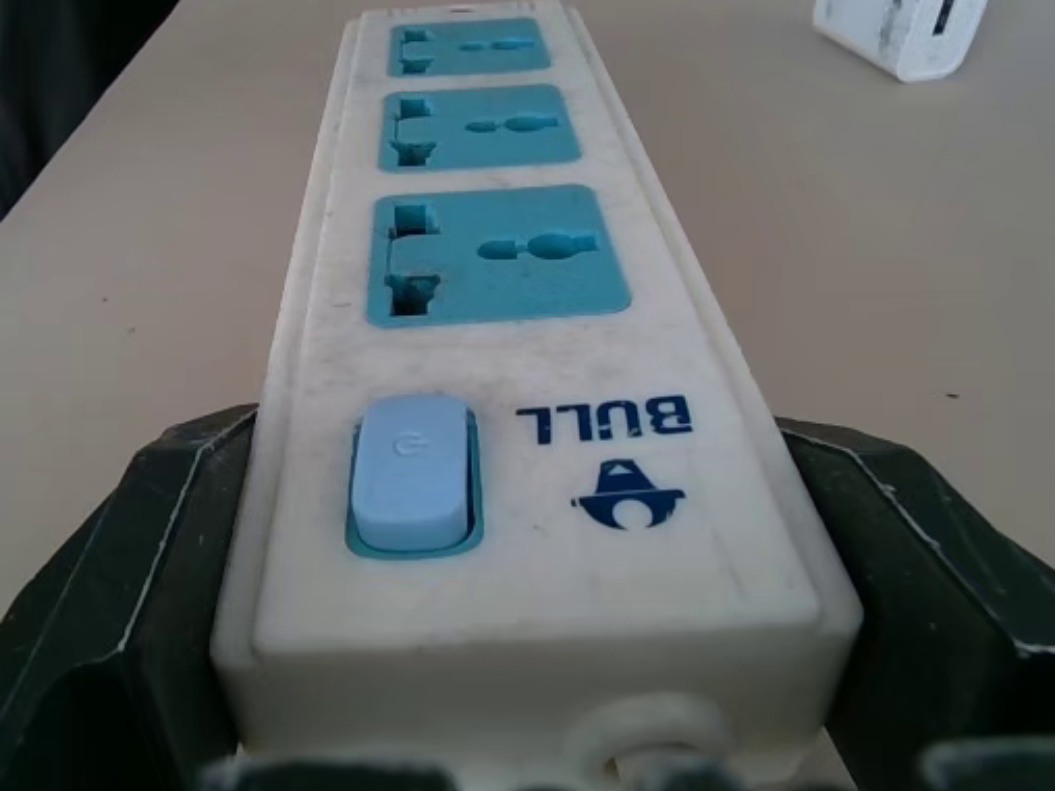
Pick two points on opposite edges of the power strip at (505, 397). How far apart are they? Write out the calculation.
Real span: about 5.7 cm
Edges: (273, 352), (785, 453)
Span in pixels = sqrt((785 - 273)^2 + (453 - 352)^2) = 522 px
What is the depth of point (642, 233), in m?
0.113
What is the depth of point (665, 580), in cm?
7.0
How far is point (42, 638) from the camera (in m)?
0.059
